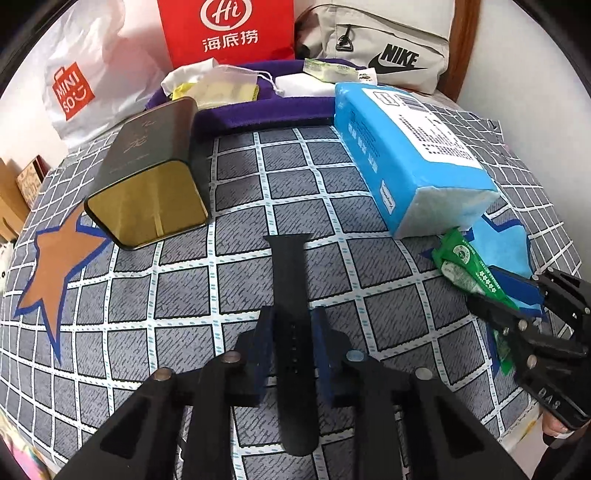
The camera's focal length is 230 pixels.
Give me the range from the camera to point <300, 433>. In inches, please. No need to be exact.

~4 inches

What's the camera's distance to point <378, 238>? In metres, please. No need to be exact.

~0.15 metres

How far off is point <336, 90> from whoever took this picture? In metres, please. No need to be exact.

~0.18 metres

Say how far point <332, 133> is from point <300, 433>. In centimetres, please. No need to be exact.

~26 centimetres

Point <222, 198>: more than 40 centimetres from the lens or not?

no

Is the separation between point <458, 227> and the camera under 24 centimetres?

yes

